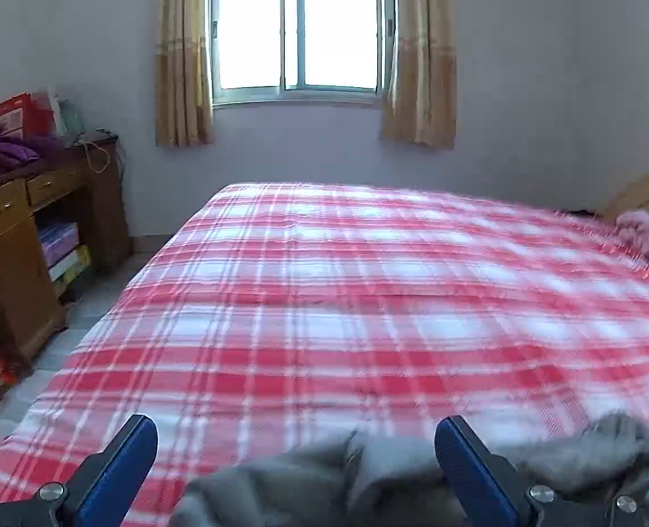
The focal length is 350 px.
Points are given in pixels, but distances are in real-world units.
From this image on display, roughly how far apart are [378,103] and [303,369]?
175.3 centimetres

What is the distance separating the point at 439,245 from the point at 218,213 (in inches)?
20.37

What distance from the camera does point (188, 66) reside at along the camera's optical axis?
4.925 ft

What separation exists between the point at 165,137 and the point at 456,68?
1587 mm

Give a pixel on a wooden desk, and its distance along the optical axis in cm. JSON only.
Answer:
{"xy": [8, 245], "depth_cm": 89.1}

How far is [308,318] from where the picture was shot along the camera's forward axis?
42.2 cm

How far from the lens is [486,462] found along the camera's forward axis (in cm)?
7.7

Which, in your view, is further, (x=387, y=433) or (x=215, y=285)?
(x=215, y=285)

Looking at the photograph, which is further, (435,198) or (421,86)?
(421,86)

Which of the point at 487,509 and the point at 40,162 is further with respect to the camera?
the point at 40,162

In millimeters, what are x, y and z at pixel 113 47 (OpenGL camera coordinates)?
(-1152, 1329, -1462)

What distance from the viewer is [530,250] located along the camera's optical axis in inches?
28.87

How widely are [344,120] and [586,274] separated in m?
1.441

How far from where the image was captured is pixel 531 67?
5.082ft

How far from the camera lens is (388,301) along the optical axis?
1.550 ft

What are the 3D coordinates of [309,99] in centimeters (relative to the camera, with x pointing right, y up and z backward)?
(-6.3, 89.3, -173.9)

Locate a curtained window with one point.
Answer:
[296, 25]

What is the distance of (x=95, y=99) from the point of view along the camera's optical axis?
1575mm

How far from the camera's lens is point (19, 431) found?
22.0cm
